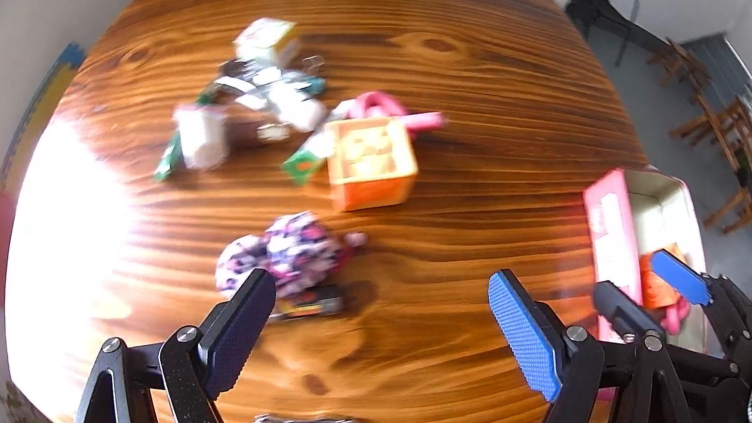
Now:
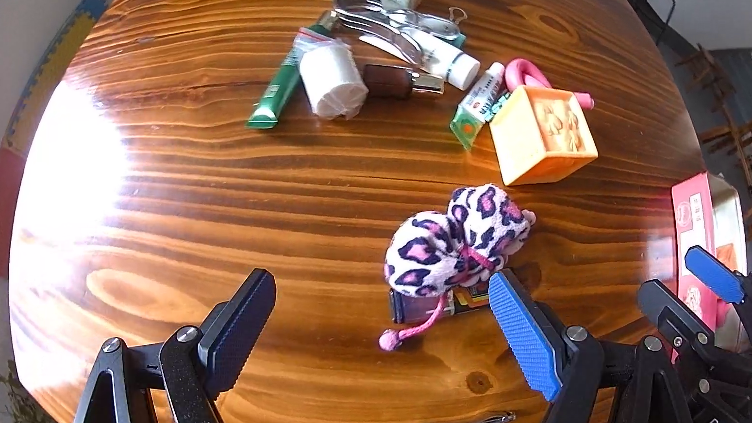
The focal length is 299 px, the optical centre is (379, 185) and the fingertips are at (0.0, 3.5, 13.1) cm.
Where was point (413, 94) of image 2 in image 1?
[263, 143]
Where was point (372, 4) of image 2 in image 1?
[247, 67]
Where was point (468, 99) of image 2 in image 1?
[309, 139]
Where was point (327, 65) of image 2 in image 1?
[195, 130]
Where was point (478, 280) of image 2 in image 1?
[289, 292]
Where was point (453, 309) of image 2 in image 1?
[274, 314]
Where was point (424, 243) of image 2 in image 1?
[237, 258]
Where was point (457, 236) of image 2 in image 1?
[265, 254]
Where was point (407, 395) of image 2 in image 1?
[254, 385]
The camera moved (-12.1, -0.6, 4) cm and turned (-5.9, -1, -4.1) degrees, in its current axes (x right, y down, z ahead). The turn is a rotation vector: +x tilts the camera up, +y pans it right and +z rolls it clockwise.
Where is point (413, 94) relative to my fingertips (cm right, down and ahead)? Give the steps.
Same point in image 1: (263, 143)
Lens distortion: small
Without the rotation = (263, 143) rotated by (5.9, 1, 4.1) degrees = (271, 103)
Shift in x = 271 − 413 = -142 px
Pixels from centre = 271 − 379 = -108 px
Depth = (focal length × move right − pixels from centre × move ahead) / shift = (299 × (-12.1) − (-108) × 4) / (-142) = (-3617.9 − (-432)) / (-142) = -3185.9 / (-142) = 22.4 cm
Right of the camera ≈ 2.6 cm
Down from the camera ≈ -7.1 cm
Offset = (right, down, depth) − fingertips = (2.6, -7.1, 22.4) − (0.0, 3.5, 13.1) = (2.6, -10.6, 9.3) cm
Between the fingers? no
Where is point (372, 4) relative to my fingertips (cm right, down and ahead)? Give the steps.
Same point in image 1: (247, 67)
Lens distortion: too large to triangulate
Depth by eye ≈ 22.2 cm
Right of the camera ≈ -0.6 cm
Down from the camera ≈ -15.5 cm
Offset = (right, down, depth) − fingertips = (-0.6, -15.5, 22.2) − (0.0, 3.5, 13.1) = (-0.6, -19.0, 9.1) cm
Between the fingers? no
